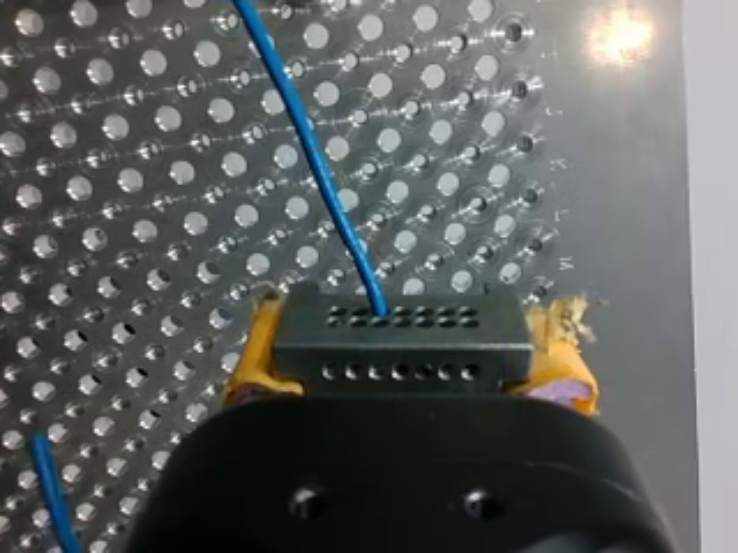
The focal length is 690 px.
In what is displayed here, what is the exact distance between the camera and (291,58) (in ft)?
0.847

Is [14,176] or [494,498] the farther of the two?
[14,176]

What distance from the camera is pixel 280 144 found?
0.267 m

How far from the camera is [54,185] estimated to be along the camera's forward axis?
0.274 meters

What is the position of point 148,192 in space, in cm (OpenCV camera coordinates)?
(-8.6, -3.3, 27.4)

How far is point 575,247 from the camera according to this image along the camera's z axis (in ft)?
0.908

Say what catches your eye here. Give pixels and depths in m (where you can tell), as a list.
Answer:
- table (86,173): 0.272 m
- blue cable (312,148)
- connector (395,339): 0.116 m

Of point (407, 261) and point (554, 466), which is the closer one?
point (554, 466)

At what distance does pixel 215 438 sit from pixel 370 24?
20.6cm

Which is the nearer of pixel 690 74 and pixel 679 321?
pixel 690 74

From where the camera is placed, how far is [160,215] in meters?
0.277

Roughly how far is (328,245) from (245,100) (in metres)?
0.063

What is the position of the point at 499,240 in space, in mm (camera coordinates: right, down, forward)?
(53, -14, 277)

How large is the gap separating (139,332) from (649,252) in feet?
0.696

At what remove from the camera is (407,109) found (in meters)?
0.263

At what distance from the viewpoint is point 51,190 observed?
27.4cm

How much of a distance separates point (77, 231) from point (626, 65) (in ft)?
0.725

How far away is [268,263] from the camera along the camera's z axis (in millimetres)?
281
